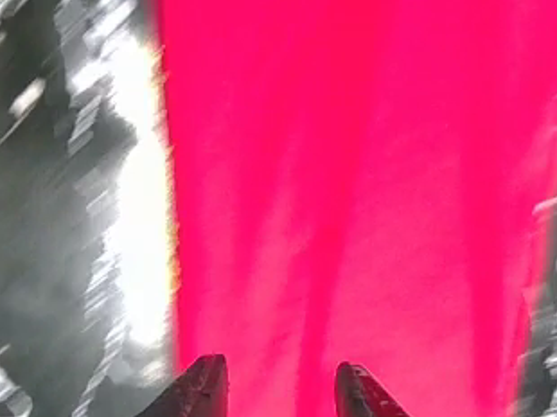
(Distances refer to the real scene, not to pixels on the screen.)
- distance from the point at (495,248) to the point at (442,372): 2.5 inches
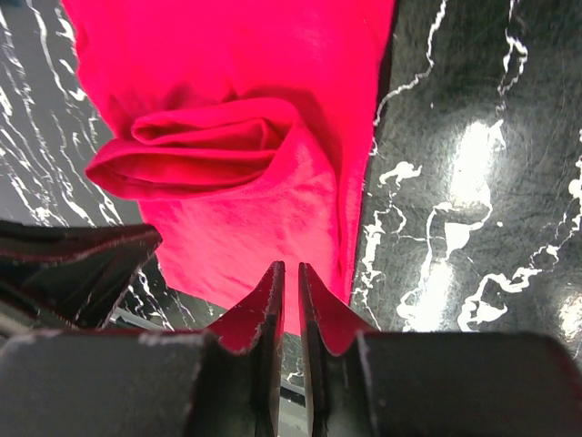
- distance from the point at (50,142) to the point at (13,196): 6.4 inches
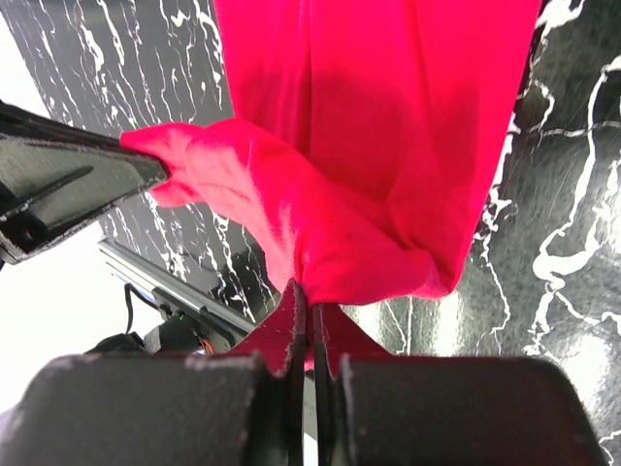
- distance from the point at (464,61) to the point at (264,350): 5.8 inches
